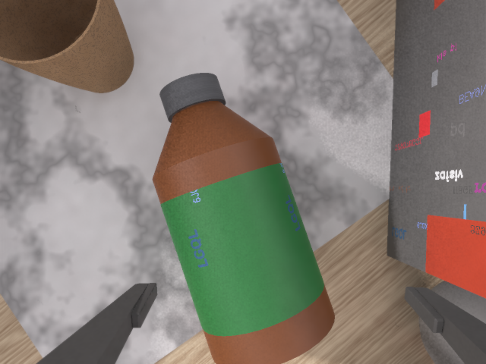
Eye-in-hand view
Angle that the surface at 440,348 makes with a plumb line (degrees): 15 degrees
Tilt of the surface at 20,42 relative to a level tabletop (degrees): 82 degrees
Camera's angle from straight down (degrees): 2 degrees
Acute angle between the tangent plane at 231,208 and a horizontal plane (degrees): 3 degrees
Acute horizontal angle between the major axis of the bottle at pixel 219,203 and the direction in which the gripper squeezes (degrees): 70 degrees
